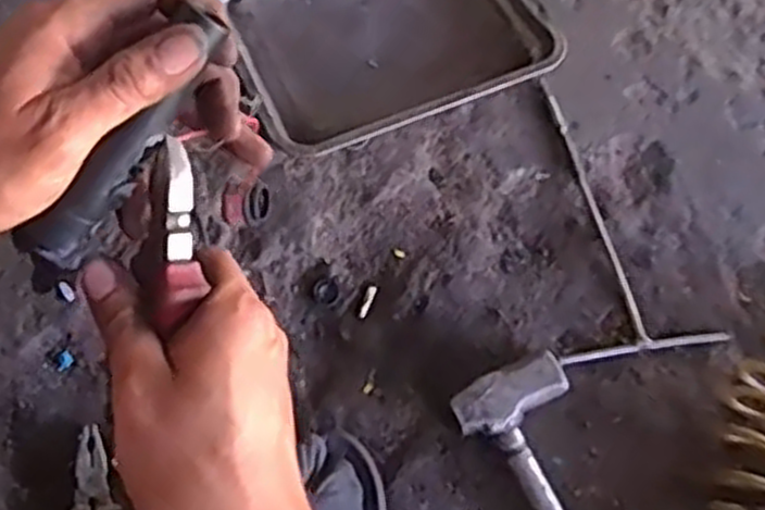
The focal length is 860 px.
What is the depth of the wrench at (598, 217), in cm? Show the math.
Edges: (536, 82), (725, 343)
Real span across the view ≈ 33.5 cm
Span in the image = √((725 − 536)² + (343 − 82)²) = 322 px
Distance from the camera = focal length × real span ÷ span in the image = 860 × 33.5 ÷ 322 = 89.5 cm
